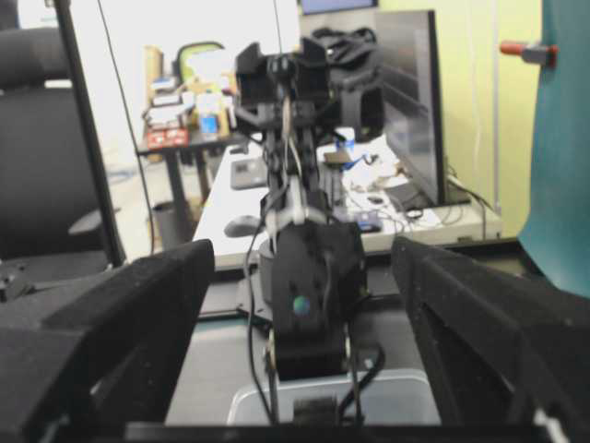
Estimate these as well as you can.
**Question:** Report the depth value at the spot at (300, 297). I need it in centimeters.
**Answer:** 54.9 cm

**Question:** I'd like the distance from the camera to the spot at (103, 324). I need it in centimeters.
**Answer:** 9.0 cm

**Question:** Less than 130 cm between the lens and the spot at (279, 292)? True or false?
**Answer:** true

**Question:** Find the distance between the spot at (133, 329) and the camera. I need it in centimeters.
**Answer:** 10.2 cm

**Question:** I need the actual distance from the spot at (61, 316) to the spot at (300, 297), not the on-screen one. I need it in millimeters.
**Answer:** 463 mm

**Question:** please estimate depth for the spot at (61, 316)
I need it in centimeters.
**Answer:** 9.2 cm

